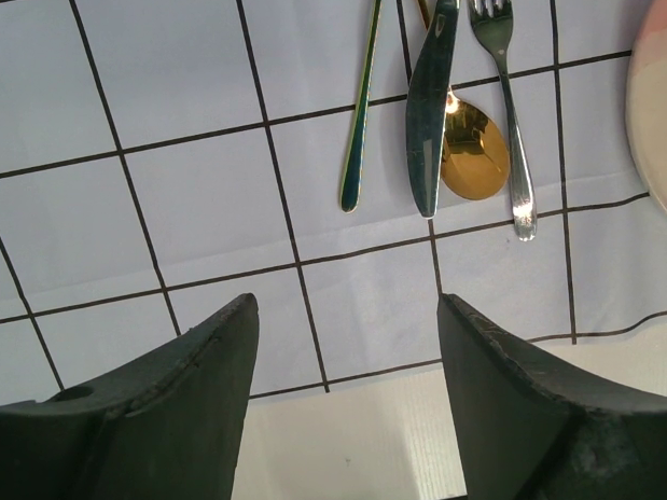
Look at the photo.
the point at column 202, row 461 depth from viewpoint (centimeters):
9
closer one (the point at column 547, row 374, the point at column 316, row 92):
point at column 547, row 374
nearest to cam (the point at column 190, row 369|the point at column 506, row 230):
point at column 190, row 369
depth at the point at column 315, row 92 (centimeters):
25
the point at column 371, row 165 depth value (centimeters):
26
